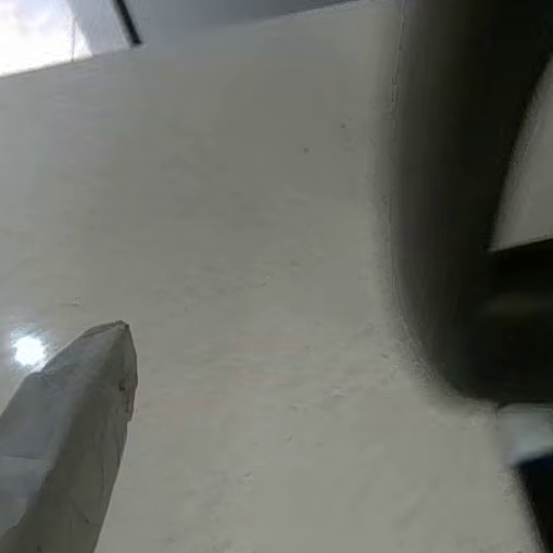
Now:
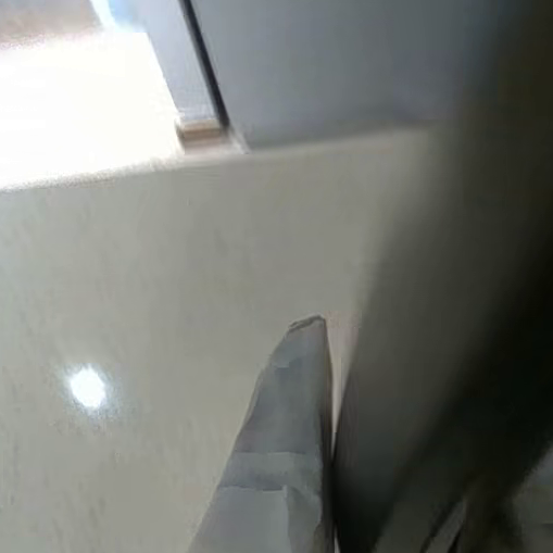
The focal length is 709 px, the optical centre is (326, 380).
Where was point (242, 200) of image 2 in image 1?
[181, 84]
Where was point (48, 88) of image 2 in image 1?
out of view
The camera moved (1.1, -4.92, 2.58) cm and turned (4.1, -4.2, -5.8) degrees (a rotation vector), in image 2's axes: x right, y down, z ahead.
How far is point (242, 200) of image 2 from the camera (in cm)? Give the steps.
Same point in image 1: (181, 84)
Lens distortion: small
Without the rotation = (181, 84) rotated by (-4.1, 4.2, 5.8) degrees = (264, 135)
Shift in y = 135 − 200 = -65 px
Pixels from centre = 135 − 380 = -245 px
Depth = (focal length × move down − pixels from centre × move ahead) ÷ shift = (709 × (-4.92) − (-245) × 2.58) ÷ (-65) = (-3488.28 − (-632.1)) ÷ (-65) = -2856.18 ÷ (-65) = 43.9 cm
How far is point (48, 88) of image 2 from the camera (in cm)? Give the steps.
Same point in image 1: out of view, so can't triangulate
Estimated depth ≈ 219.0 cm
